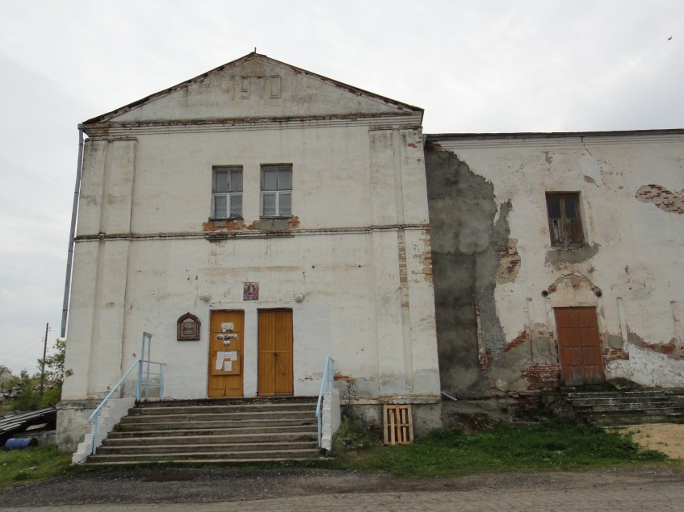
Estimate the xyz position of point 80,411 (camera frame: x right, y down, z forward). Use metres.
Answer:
(-5.86, 3.49, 12.60)

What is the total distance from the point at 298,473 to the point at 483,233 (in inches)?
314

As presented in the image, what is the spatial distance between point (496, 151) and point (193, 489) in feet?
36.2

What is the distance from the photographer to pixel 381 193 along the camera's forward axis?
13.8 m

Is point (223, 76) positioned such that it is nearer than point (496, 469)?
No

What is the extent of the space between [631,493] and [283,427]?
19.9 ft

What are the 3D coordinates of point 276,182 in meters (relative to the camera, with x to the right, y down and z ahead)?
(-1.66, -1.87, 14.26)

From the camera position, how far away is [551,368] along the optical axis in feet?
45.0

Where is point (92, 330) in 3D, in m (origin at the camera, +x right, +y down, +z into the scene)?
(-5.83, 1.73, 13.13)

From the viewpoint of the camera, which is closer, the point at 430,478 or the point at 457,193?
the point at 430,478

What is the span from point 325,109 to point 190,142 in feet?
11.7

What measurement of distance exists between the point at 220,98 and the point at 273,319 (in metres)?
5.93

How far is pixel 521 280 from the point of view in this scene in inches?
559

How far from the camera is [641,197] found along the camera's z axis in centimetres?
1481

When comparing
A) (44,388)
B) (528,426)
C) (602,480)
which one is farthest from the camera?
(44,388)

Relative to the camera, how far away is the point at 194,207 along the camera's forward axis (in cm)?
1397

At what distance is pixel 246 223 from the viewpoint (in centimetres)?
1384

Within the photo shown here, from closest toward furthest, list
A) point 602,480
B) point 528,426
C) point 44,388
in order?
point 602,480
point 528,426
point 44,388

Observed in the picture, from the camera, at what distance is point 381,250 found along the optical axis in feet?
44.2

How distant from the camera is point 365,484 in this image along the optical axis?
28.7 feet

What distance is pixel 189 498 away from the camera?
808 cm

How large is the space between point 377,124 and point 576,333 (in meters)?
7.22
